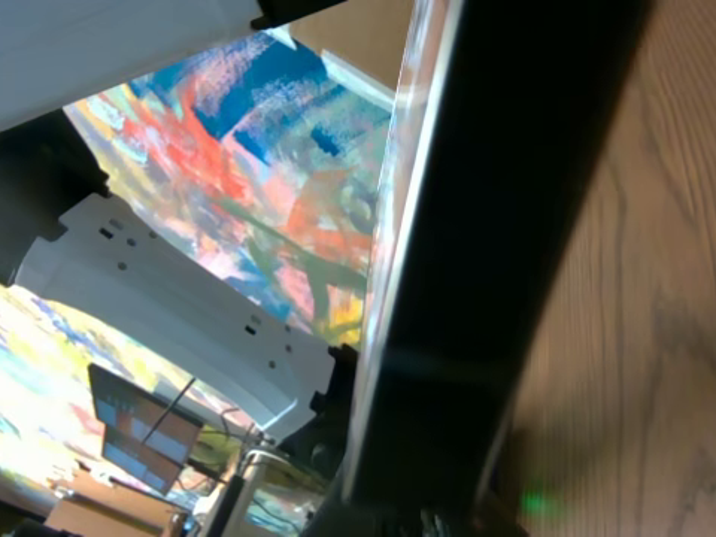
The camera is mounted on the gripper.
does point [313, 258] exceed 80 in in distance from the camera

no

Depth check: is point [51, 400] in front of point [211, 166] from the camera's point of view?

no

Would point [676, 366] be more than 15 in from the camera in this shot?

no

